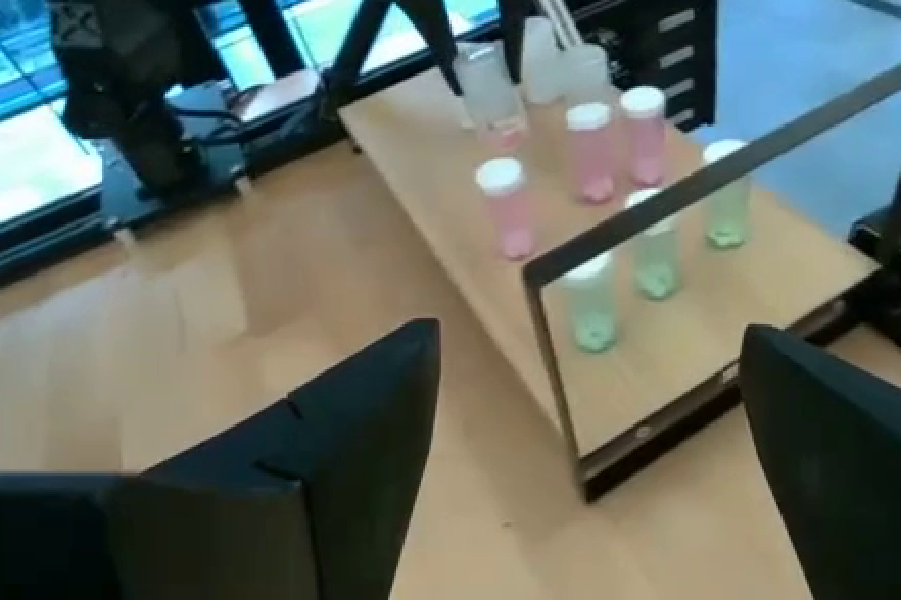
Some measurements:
**On which side of the translucent bottle at pixel (597, 343) do the gripper's jaws appear in the photo, left or right?**
Left.

**Looking at this shot, are the fingertips on the right side of the pinkish bottle at pixel (501, 180)? Reply YES or NO.**
YES.

**To get to the pinkish bottle at pixel (501, 180), does the translucent bottle at pixel (597, 343) need to travel up or down in the frame?**
Up.

**Moving the gripper 0.62 meters ahead, are its fingertips carried past the pinkish bottle at pixel (501, 180)? Reply YES or NO.**
YES.

